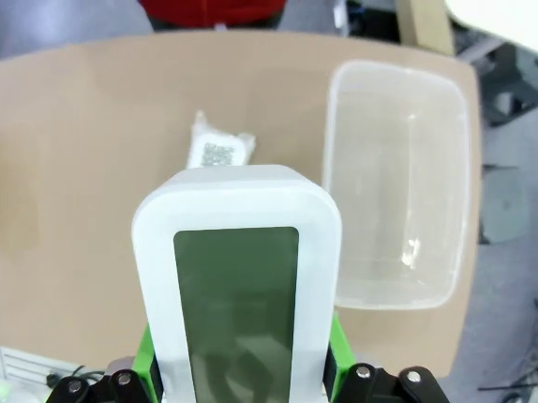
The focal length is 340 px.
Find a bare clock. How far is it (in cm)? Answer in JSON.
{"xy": [235, 281], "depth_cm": 10.3}
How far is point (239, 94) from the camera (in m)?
0.504
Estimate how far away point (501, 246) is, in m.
1.363
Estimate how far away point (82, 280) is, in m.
0.553
